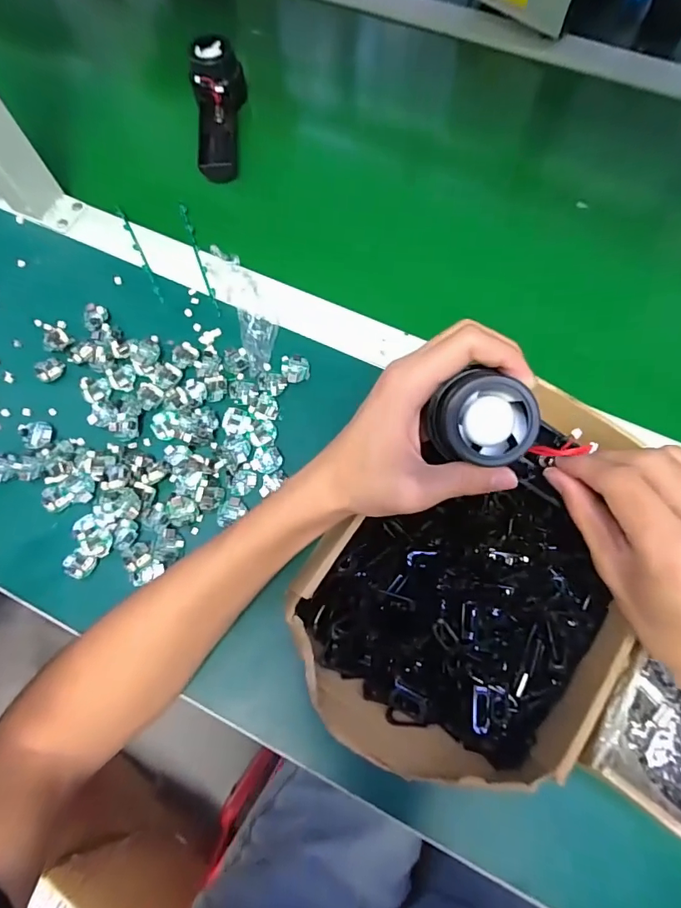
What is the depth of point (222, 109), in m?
0.471
